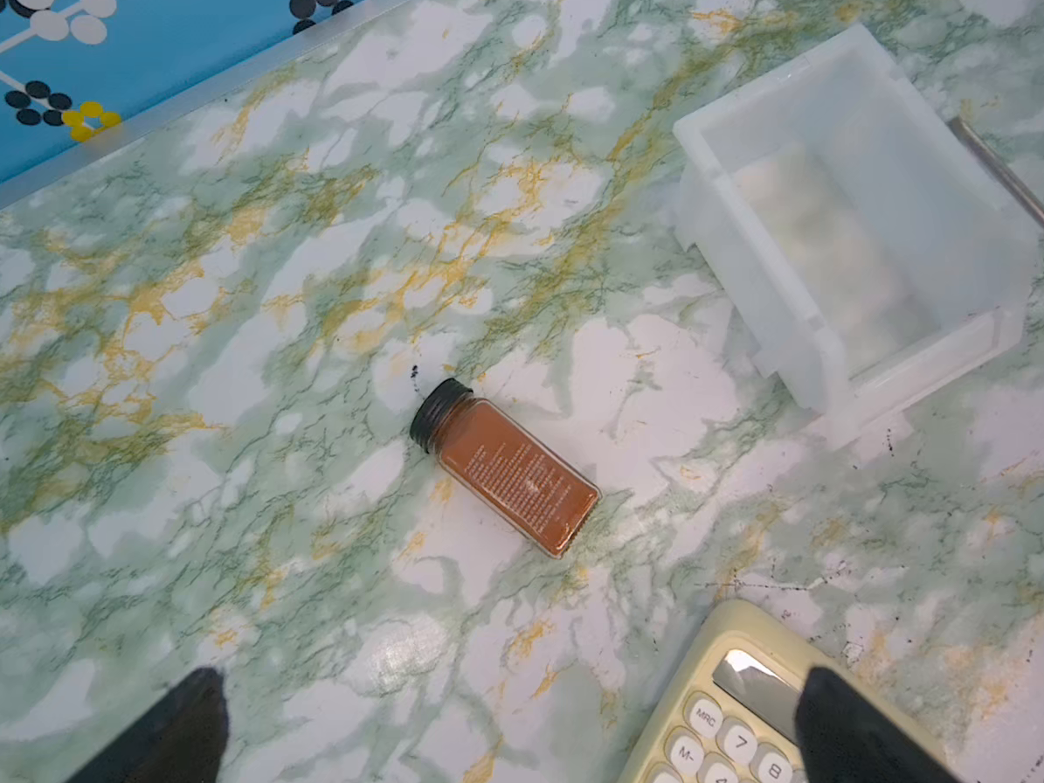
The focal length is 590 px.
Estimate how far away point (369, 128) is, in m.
0.420
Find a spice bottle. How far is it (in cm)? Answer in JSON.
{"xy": [484, 448], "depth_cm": 31.4}
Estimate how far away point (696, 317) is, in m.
0.369
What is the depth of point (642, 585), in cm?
33.3
